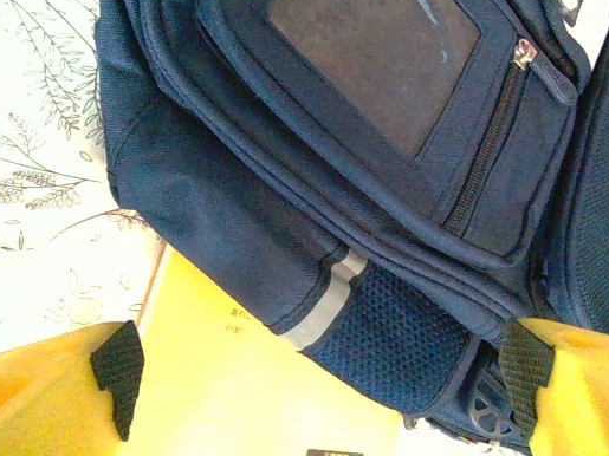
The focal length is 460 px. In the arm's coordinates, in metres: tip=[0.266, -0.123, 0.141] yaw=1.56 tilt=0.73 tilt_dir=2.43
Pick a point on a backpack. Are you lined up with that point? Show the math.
Backpack: at (396, 108)
Going straight down, the gripper lands at: (188, 277)
Gap right in the picture ≈ 0.065 m
Gap up in the picture ≈ 0.066 m
Picture right, in the arm's axes = (cos(yaw), sin(yaw)) = (cos(1.56), sin(1.56)) = (0.011, 1.000)
Picture up, in the arm's axes = (-sin(yaw), cos(yaw)) = (-1.000, 0.011)
Move = gap right * picture right + gap up * picture up = 0.065 * (0.011, 1.000) + 0.066 * (-1.000, 0.011) = (-0.065, 0.066) m
Goal = tip + move = (0.266, -0.123) + (-0.065, 0.066) = (0.201, -0.057) m
Length of the move = sqrt((-0.065)^2 + 0.066^2) = 0.093 m
Lined up (within 0.02 m)? 0.093 >= 0.02, so no
